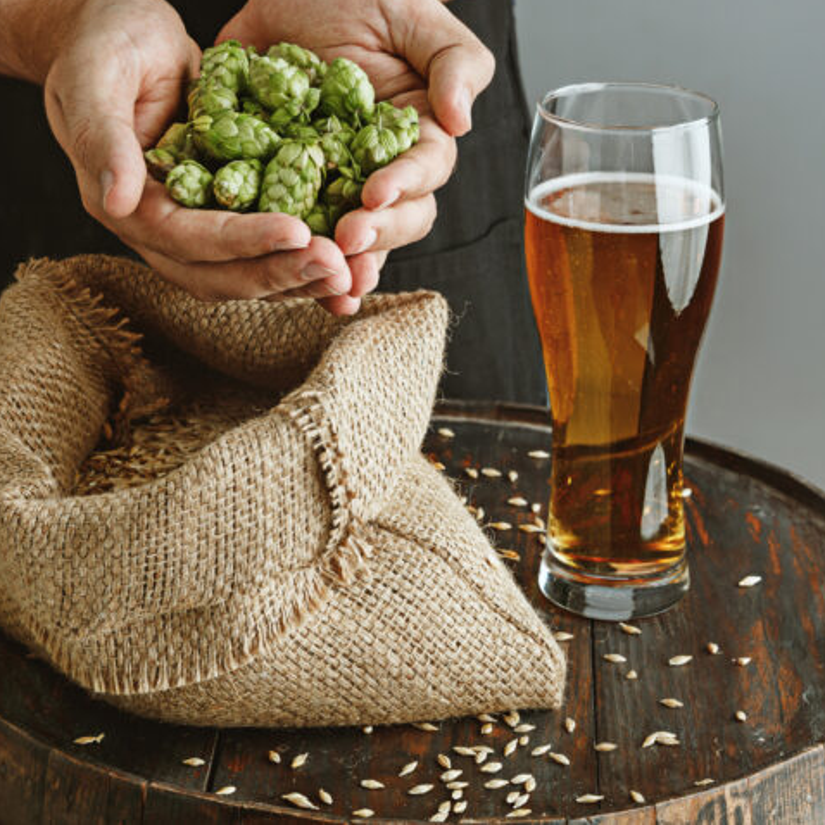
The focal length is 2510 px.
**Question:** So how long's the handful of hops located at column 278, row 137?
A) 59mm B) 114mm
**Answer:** B

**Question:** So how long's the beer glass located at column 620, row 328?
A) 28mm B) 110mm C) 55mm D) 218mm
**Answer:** D

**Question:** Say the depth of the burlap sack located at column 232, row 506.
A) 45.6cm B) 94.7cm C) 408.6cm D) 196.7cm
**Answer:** B

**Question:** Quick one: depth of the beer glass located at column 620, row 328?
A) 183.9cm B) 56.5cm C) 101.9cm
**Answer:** C

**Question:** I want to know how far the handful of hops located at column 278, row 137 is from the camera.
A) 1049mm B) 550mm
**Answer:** A

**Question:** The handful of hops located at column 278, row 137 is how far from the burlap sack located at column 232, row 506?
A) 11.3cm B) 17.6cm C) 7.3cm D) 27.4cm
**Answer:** B

